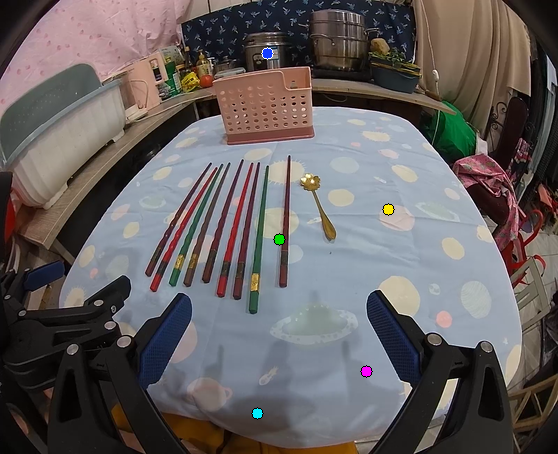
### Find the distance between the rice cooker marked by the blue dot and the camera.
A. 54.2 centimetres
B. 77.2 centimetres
B

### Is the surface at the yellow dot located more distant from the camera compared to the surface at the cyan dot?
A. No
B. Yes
B

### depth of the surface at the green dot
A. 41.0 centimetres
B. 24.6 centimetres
B

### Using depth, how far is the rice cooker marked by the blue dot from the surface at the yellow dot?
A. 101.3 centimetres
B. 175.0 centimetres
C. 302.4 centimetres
A

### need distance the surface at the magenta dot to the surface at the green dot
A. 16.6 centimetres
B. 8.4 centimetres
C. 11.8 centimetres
A

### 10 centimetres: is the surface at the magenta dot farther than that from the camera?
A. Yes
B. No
A

